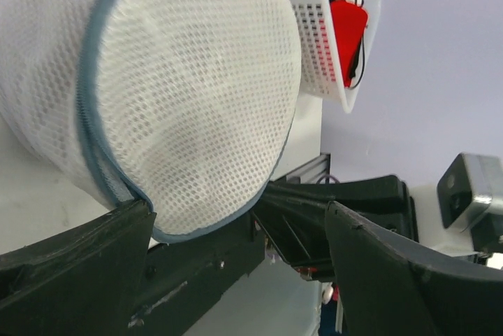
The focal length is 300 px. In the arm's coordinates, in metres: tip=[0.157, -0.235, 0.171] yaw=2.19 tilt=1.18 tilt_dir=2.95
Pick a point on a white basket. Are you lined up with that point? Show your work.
White basket: at (321, 84)
Spot straight below the gripper: (178, 195)
Gap right in the image ≈ 0.404 m
Gap up in the image ≈ 0.093 m
Image right, in the arm's axes = (cos(yaw), sin(yaw)) = (cos(2.19), sin(2.19)) = (-0.580, 0.814)
Image up, in the arm's axes = (-sin(yaw), cos(yaw)) = (-0.814, -0.580)
Move = gap right * image right + gap up * image up = 0.404 * (-0.580, 0.814) + 0.093 * (-0.814, -0.580) = (-0.310, 0.275) m
New position = tip + move = (0.157, -0.235) + (-0.310, 0.275) = (-0.153, 0.040) m
Distance to move = sqrt((-0.310)^2 + 0.275^2) = 0.414 m
Lined up (within 0.02 m)? 0.414 >= 0.02, so no
